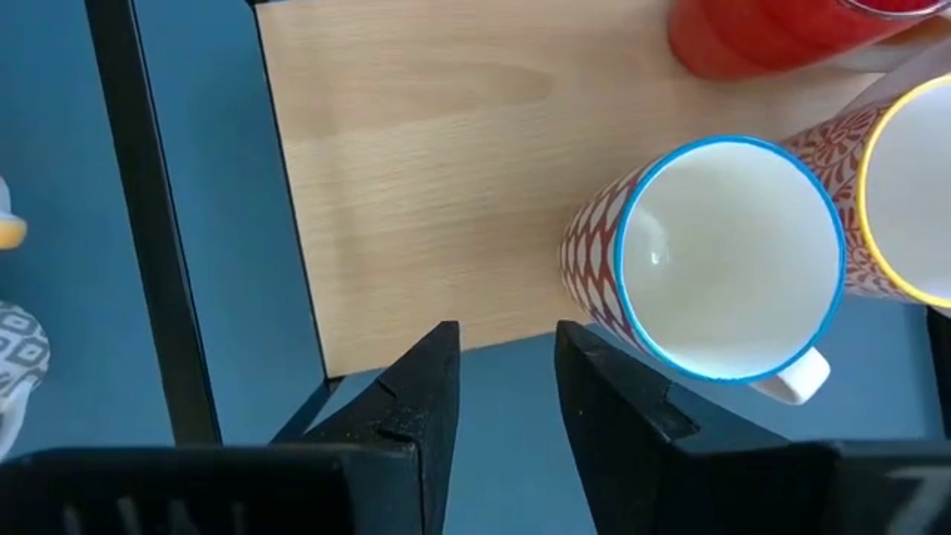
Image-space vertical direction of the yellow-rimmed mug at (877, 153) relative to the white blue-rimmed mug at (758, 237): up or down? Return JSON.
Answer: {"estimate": "up"}
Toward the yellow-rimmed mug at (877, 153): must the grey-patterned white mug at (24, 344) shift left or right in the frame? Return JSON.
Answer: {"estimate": "right"}
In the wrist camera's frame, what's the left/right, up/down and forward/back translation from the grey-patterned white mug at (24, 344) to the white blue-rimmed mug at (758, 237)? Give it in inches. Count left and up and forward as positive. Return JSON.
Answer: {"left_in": -13.8, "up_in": 2.1, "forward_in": -3.3}
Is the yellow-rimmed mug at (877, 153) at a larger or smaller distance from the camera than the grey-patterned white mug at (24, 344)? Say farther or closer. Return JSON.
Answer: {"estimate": "closer"}
